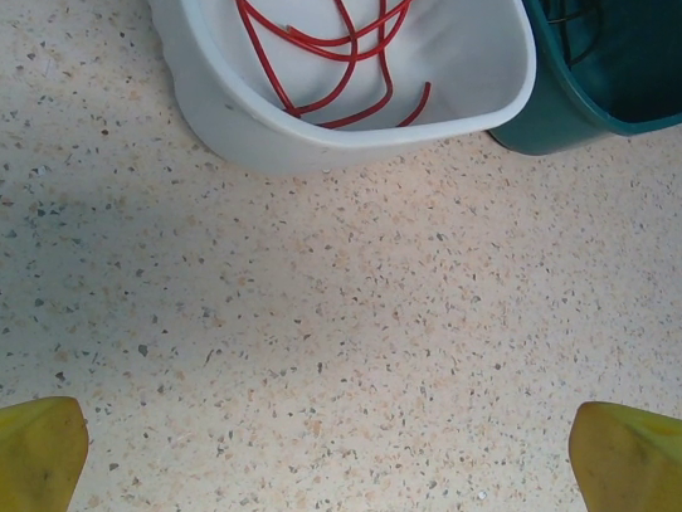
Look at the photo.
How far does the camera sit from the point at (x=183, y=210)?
From where the picture was taken, the point at (x=183, y=210) is about 0.195 m away.

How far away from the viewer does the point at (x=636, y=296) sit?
Along the camera's viewing axis, the point at (x=636, y=296) is 0.333 m out.

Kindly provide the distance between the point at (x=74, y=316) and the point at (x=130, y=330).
The distance from the point at (x=74, y=316) to the point at (x=130, y=330) is 0.019 m.

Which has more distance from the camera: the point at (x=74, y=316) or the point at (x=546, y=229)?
Of the point at (x=546, y=229) and the point at (x=74, y=316), the more distant from the viewpoint is the point at (x=546, y=229).

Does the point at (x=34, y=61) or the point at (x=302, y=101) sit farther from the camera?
Comparing how far the point at (x=34, y=61) and the point at (x=302, y=101) are from the camera, the farther is the point at (x=302, y=101).

